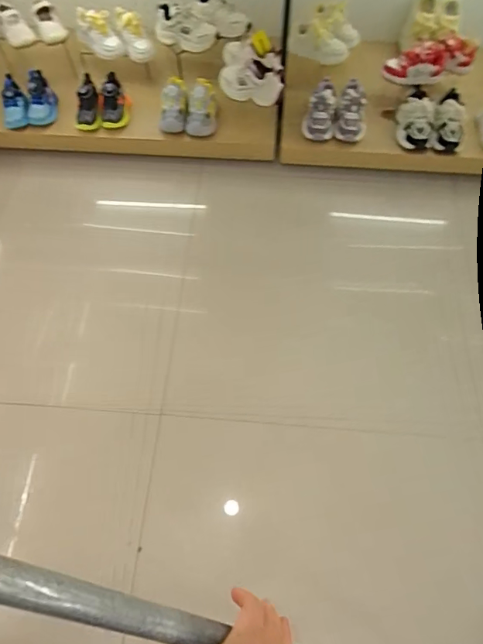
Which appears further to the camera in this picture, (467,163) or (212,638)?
(467,163)

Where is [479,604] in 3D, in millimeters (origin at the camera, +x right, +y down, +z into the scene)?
(471, 560, 883)

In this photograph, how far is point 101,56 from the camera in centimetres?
142.5

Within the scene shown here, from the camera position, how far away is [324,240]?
2037 millimetres

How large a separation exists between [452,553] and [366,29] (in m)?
1.557

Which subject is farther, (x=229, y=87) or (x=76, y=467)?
(x=229, y=87)

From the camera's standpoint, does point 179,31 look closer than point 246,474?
No

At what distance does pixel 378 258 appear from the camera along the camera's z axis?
2.048 metres

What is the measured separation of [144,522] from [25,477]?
0.300m

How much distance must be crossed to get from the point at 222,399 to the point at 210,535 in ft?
1.012

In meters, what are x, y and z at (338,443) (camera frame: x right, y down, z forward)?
(0.225, 0.283, 1.035)

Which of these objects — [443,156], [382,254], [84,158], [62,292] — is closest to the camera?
[443,156]

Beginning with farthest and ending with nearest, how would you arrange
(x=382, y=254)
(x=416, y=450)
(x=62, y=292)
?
1. (x=382, y=254)
2. (x=62, y=292)
3. (x=416, y=450)

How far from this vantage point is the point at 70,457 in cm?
106.4

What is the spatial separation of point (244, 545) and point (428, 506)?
415mm

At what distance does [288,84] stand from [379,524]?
1237 mm

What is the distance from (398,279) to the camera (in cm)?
209.2

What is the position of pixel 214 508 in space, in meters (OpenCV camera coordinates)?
(-0.064, 0.435, 1.038)

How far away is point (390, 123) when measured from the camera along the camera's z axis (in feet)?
4.368

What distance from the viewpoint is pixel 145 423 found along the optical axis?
1069mm

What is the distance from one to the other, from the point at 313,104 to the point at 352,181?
25.6 cm

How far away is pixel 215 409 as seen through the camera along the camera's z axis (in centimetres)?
108.9

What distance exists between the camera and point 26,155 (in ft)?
4.703
